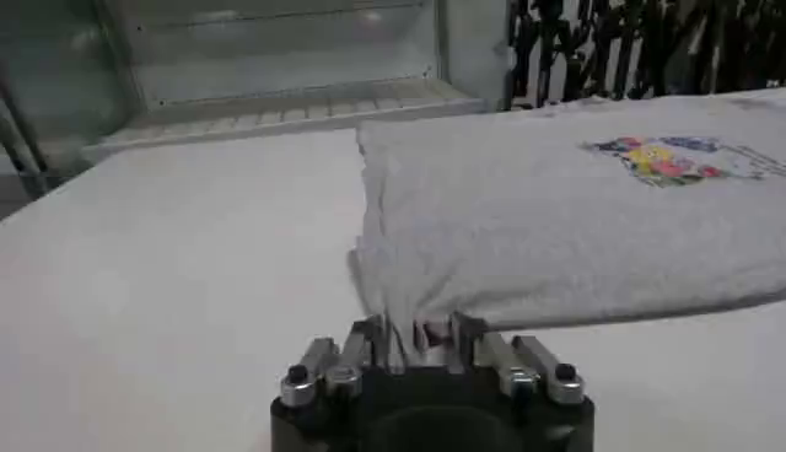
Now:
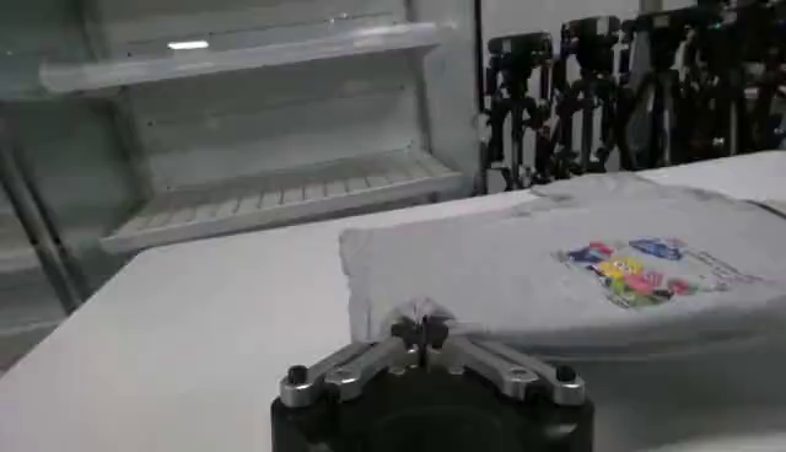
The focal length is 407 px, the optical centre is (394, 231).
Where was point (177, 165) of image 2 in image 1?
[170, 78]
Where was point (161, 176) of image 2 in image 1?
[153, 90]
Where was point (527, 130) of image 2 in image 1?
[557, 58]
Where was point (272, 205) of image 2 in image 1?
[272, 123]
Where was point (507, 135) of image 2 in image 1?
[535, 64]
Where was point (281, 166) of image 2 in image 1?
[284, 87]
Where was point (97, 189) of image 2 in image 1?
[79, 95]
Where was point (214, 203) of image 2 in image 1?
[209, 119]
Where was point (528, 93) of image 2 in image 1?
[563, 15]
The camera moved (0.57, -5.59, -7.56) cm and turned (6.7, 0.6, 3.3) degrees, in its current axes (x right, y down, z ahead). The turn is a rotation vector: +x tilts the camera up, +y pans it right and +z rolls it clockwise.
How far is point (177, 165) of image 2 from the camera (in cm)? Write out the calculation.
In image 1: (170, 78)
Lens distortion: small
Without the rotation = (170, 78) rotated by (-6.7, -0.6, -3.3) degrees = (165, 142)
Shift in y = 142 - 165 = -23 px
Pixels from centre = 142 - 231 = -89 px
Depth = (focal length × move down - pixels from centre × move ahead) / shift = (407 × (-5.59) - (-89) × (-7.56)) / (-23) = (-2275.13 - 672.84) / (-23) = -2947.97 / (-23) = 128.2 cm
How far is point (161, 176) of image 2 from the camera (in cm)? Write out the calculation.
In image 1: (153, 90)
Lens distortion: small
Without the rotation = (153, 90) rotated by (-6.7, -0.6, -3.3) degrees = (149, 154)
Shift in y = 154 - 176 = -22 px
Pixels from centre = 154 - 231 = -77 px
Depth = (focal length × move down - pixels from centre × move ahead) / shift = (407 × (-5.59) - (-77) × (-7.56)) / (-22) = (-2275.13 - 582.12) / (-22) = -2857.25 / (-22) = 129.9 cm
